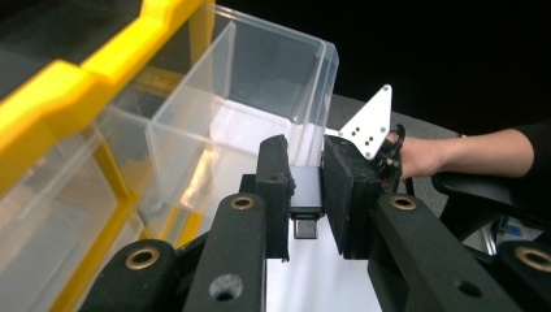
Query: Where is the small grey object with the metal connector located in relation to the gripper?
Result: Between the gripper's black jaws
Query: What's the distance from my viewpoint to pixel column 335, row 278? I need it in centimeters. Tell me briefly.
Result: 38.8cm or so.
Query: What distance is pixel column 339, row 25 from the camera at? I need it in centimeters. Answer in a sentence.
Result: It's about 120.0cm away.
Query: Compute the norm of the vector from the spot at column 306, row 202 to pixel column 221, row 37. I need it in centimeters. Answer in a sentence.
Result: My estimate is 14.0cm.
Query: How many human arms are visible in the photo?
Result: One arm
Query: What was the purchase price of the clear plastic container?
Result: The price of the container cannot be determined from the photo.
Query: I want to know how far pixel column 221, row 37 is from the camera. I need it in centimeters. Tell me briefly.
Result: 18.9cm from the camera.
